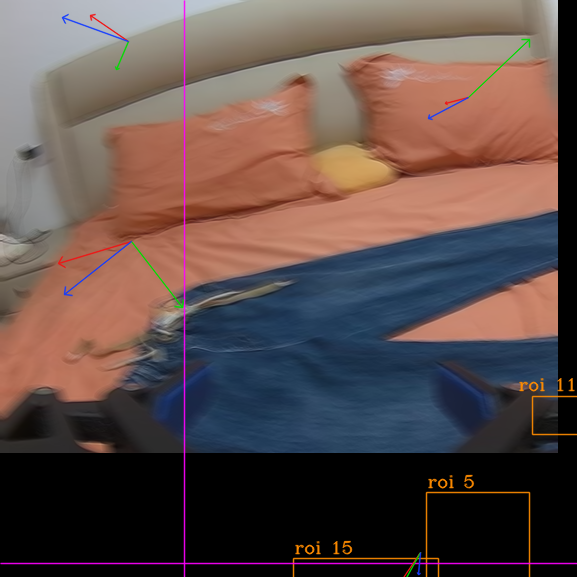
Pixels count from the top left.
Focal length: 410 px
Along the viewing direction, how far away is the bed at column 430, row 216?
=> 81.6cm
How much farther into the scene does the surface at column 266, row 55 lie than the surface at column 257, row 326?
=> 59.8cm
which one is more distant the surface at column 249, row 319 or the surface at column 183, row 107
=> The surface at column 183, row 107
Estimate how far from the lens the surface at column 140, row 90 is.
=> 123.8cm
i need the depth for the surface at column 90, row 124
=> 126.5cm
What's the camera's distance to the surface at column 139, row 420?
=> 7.7cm
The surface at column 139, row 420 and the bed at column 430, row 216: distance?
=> 82.4cm
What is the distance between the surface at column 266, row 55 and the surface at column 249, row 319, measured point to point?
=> 91.1cm
